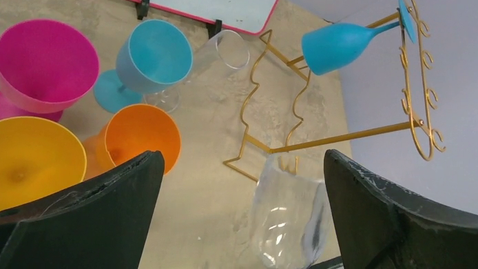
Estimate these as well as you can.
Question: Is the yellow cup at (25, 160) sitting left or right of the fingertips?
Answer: left

